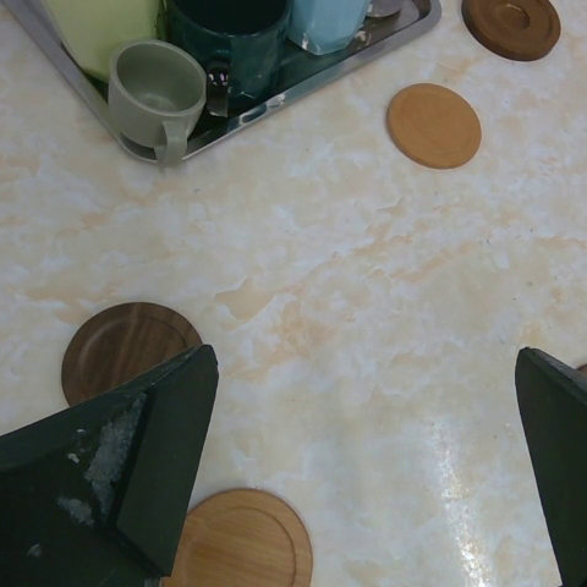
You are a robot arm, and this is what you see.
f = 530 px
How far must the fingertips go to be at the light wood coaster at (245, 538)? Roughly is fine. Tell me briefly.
24 cm from the fingertips.
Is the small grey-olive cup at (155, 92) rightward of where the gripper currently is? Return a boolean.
false
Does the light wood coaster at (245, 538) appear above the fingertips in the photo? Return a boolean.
False.
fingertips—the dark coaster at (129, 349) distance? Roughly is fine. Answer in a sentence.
That's about 26 cm.
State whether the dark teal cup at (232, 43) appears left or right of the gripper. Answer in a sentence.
The answer is left.
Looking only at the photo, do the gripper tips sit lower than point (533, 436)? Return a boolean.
False.
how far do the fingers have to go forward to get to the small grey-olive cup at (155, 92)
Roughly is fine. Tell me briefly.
29 cm more.
